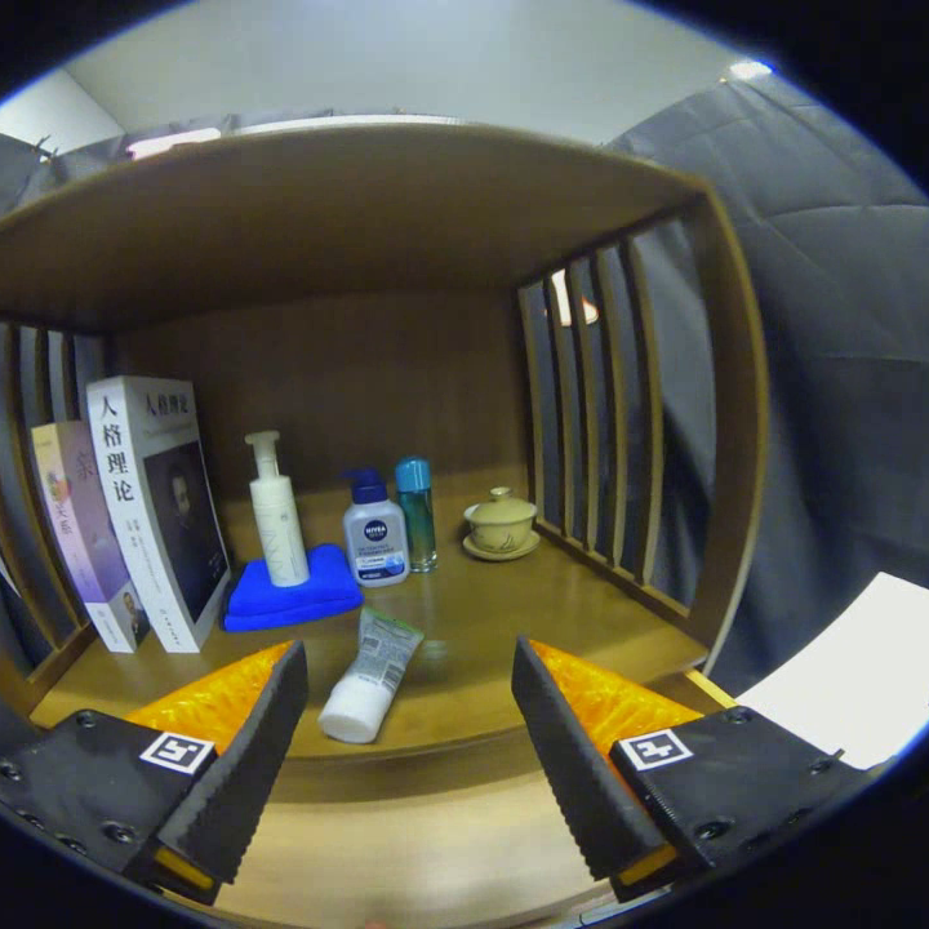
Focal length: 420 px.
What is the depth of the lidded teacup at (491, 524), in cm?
47.6
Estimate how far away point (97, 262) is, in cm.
20.8
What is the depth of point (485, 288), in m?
0.49
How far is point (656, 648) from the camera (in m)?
0.26
